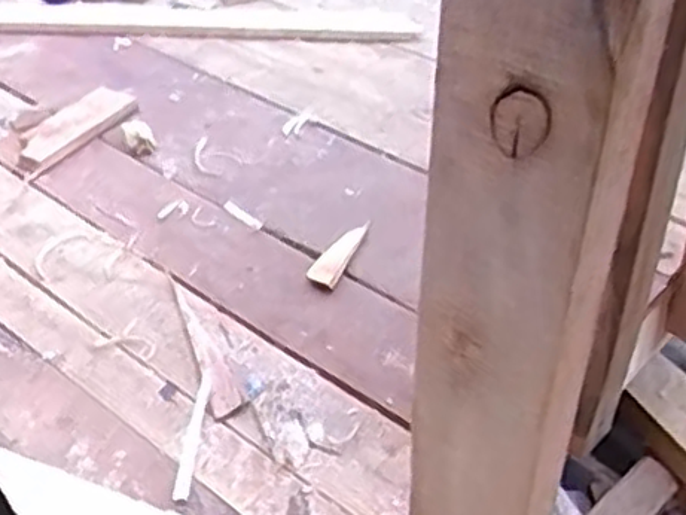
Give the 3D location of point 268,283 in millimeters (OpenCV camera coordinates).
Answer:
(-71, 25, 878)

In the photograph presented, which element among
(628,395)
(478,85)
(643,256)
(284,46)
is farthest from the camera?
(284,46)

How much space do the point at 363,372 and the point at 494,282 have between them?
318 mm

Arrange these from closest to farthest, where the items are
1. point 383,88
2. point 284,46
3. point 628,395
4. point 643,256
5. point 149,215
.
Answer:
point 643,256 < point 149,215 < point 628,395 < point 383,88 < point 284,46

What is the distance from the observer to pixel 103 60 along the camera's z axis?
1.279 m

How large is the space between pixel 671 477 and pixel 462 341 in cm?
67.6

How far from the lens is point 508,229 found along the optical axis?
1.511ft

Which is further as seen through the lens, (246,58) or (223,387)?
(246,58)

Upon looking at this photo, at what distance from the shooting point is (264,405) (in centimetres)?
75.4

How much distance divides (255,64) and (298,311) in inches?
23.68

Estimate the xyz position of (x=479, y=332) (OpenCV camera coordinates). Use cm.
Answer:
(7.5, 4.1, 50.6)

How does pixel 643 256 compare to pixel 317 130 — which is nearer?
pixel 643 256

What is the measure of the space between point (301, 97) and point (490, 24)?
85.0cm

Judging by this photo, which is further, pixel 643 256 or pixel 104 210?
pixel 104 210

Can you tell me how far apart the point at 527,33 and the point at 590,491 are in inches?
31.90

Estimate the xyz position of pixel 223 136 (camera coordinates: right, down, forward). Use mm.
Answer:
(-146, -148, 1130)

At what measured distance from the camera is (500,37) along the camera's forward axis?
16.22 inches

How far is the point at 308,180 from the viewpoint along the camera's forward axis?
1033 mm

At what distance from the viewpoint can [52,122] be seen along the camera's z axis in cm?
116.0

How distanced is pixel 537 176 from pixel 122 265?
0.581 m

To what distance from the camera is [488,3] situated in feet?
1.332

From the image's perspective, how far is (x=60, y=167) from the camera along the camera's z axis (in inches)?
42.37

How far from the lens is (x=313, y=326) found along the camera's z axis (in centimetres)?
83.2
